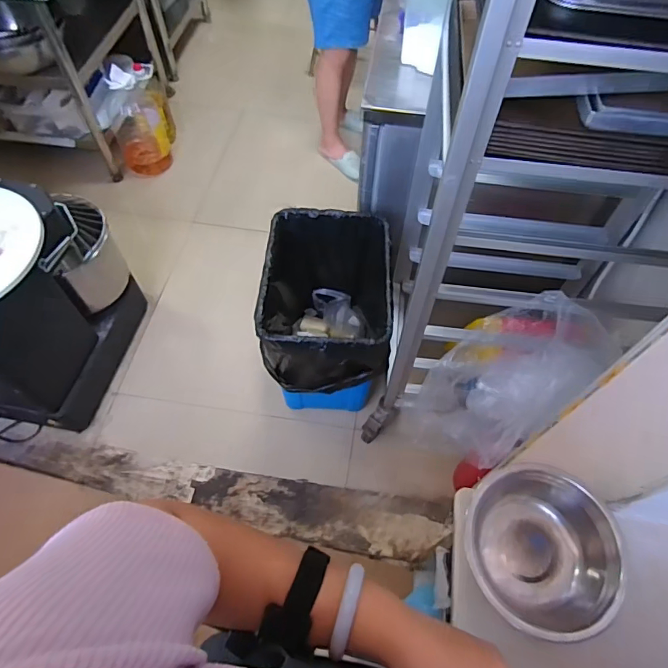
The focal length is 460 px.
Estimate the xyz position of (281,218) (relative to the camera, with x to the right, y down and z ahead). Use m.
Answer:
(-0.150, -0.333, 1.338)

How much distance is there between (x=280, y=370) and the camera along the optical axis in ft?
4.160

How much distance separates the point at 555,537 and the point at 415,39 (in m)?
1.203

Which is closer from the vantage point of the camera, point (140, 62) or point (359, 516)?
point (359, 516)

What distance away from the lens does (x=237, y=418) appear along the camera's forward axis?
5.071ft

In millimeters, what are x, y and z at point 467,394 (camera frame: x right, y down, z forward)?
(360, 164, 1232)

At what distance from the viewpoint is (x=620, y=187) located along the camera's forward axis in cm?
119.5

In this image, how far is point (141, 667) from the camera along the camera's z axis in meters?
0.180

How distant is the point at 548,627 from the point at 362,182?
1173 millimetres

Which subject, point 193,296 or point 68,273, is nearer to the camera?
point 68,273

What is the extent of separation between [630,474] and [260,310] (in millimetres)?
851

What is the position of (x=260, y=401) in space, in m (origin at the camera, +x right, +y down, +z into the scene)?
(-0.243, 0.225, 1.552)

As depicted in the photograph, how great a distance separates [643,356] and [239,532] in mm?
525

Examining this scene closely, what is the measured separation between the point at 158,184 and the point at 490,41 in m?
1.975

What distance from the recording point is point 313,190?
2243 mm

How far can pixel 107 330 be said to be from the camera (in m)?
1.578

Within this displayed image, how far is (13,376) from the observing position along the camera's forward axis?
4.059ft

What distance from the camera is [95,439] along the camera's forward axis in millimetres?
1557

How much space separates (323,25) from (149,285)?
1240 mm

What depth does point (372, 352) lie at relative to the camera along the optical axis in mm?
1148

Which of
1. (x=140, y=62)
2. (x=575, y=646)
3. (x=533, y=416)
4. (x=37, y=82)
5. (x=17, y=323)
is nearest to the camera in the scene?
(x=575, y=646)

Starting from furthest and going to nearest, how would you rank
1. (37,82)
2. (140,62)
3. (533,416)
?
(140,62), (37,82), (533,416)

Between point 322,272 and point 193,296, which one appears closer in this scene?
point 322,272
